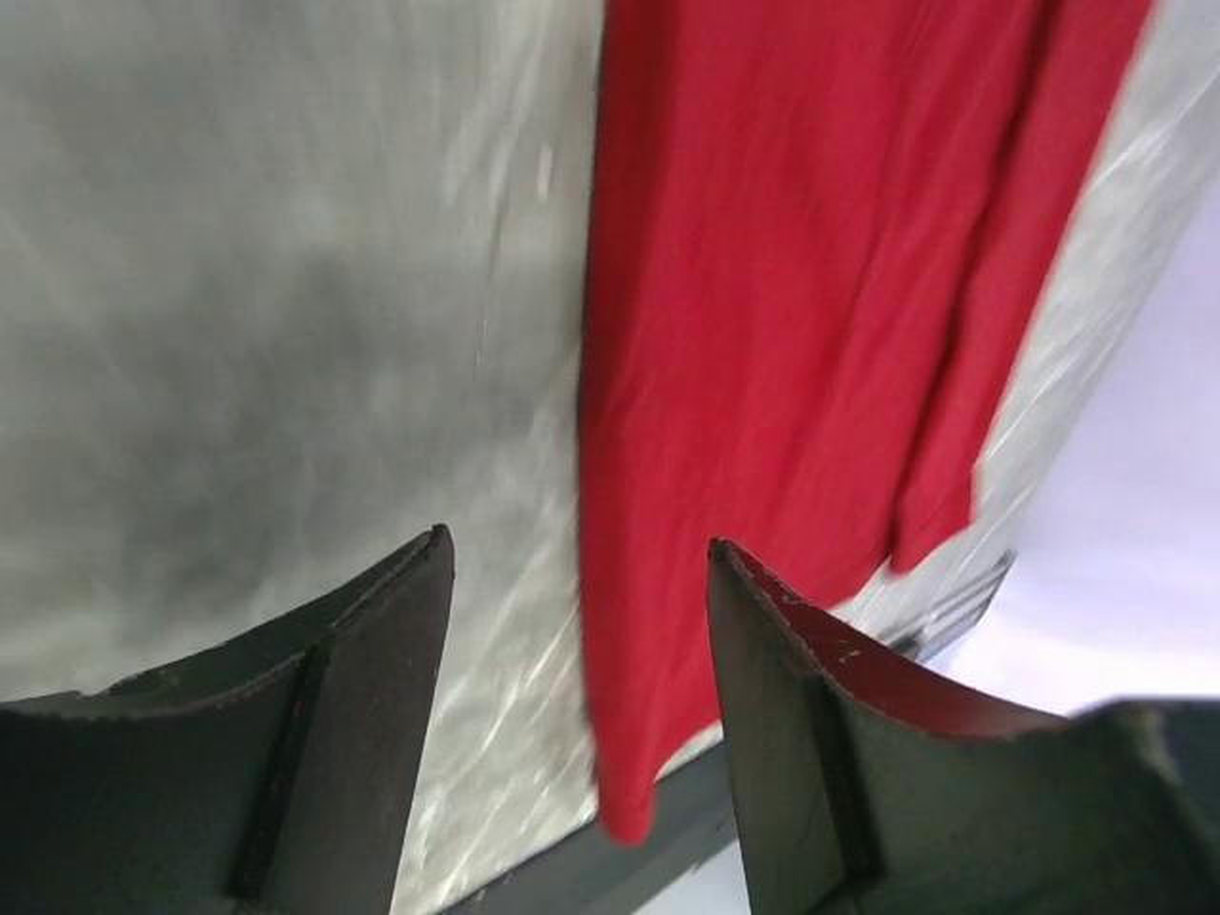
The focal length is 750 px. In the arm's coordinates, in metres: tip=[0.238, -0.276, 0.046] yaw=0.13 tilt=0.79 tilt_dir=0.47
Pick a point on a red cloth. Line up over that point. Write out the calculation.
Red cloth: pixel (835, 185)
Where the gripper would land: (469, 467)
Error right in the image ≈ 0.118 m
Error up in the image ≈ 0.043 m
Image right, in the arm's axes = (cos(yaw), sin(yaw)) = (cos(0.13), sin(0.13)) = (0.992, 0.130)
Image up, in the arm's axes = (-sin(yaw), cos(yaw)) = (-0.130, 0.992)
Move = error right × image right + error up × image up = 0.118 × (0.992, 0.130) + 0.043 × (-0.130, 0.992) = (0.111, 0.058) m
Goal = tip + move = (0.238, -0.276) + (0.111, 0.058) = (0.349, -0.218) m
Distance to move = √(0.111² + 0.058²) = 0.125 m
Lined up to begin with (within 0.02 m)? 0.125 ≥ 0.02, so no
